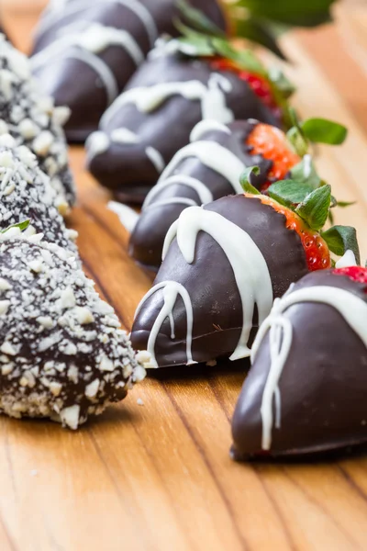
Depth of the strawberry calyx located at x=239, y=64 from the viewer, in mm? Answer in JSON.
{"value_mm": 359}

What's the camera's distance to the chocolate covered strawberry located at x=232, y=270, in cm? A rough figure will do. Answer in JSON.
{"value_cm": 28}

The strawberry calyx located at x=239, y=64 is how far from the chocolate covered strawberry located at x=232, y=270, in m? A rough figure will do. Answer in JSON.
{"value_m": 0.10}

